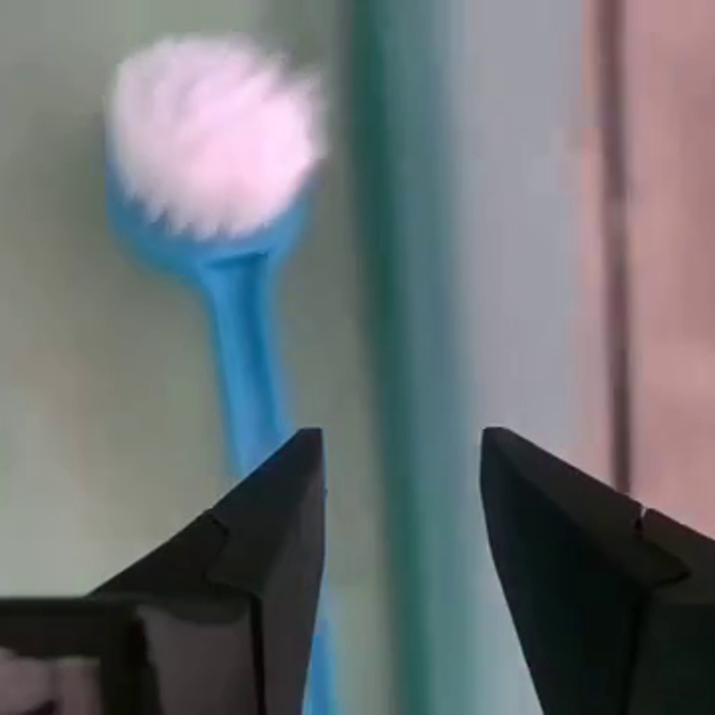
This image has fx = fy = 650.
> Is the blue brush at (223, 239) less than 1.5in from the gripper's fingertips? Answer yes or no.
no
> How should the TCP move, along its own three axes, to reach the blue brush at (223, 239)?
left 1.4in; up 1.3in; forward 1.0in
